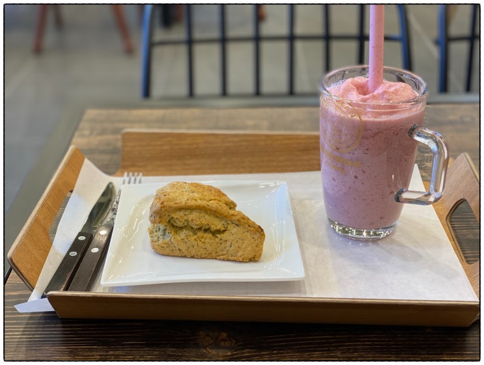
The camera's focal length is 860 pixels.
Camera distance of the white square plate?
Its depth is about 67.2 cm.
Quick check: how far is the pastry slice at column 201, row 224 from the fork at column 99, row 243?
Estimated: 8.8 cm.
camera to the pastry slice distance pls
Approximately 68.3 cm.
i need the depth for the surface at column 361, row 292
Approximately 65.9 cm.
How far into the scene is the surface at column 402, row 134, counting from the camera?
Depth: 67.3 cm.
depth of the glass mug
I'd estimate 67.9 cm.
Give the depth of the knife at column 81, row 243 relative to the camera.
Maybe 70.4 cm.
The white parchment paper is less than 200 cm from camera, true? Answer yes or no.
Yes
